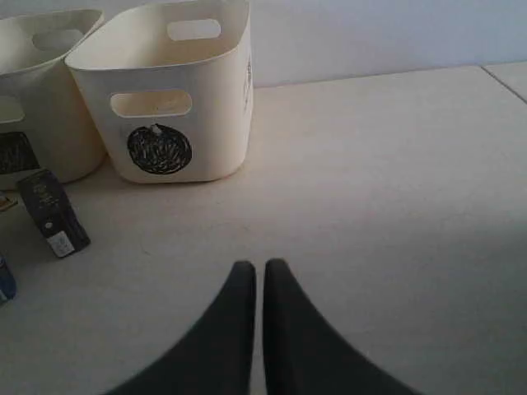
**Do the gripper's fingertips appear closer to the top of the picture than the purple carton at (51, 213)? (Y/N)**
N.

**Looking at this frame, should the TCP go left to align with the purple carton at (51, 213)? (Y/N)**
Y

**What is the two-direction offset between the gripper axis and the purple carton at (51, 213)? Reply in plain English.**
In gripper coordinates, pointing the fingers straight at the purple carton at (51, 213) calls for a shift of 18.8 cm left and 8.5 cm down.

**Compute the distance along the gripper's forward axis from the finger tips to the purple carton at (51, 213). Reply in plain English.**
Moving straight along its axis, the tool tip reaches the level of the purple carton at (51, 213) after 23.8 cm.

